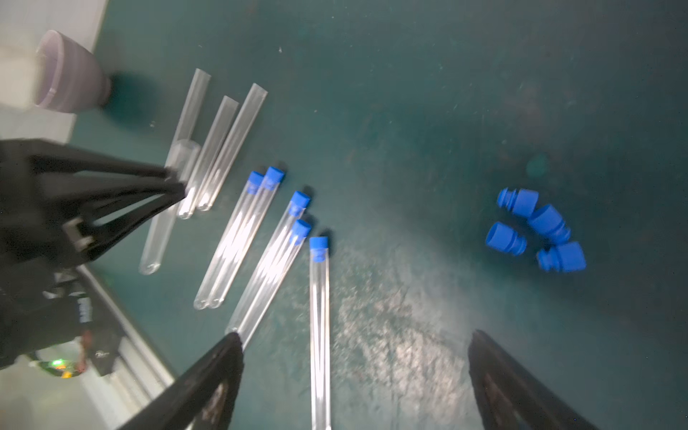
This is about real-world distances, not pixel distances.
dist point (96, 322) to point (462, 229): 50.0 centimeters.
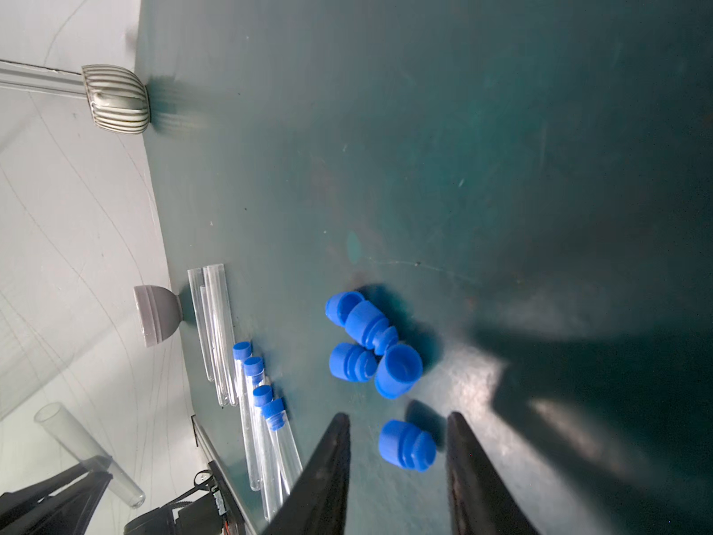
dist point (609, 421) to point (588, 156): 6.1 centimeters.
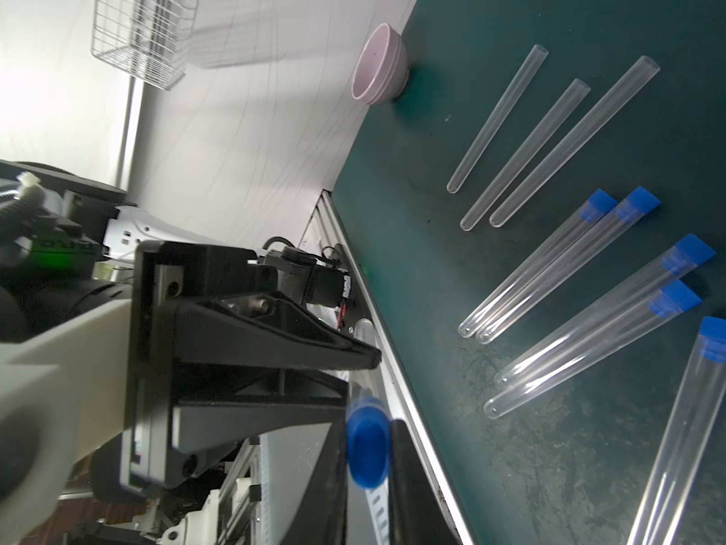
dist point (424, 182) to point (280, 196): 40.8 centimeters.
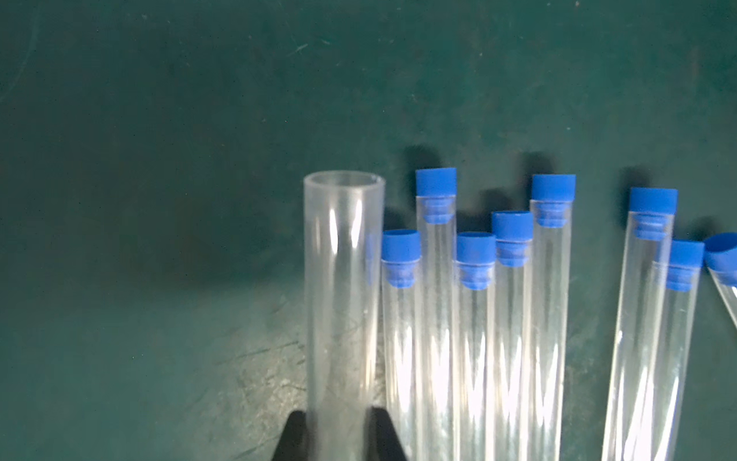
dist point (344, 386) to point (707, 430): 20.2 centimeters.
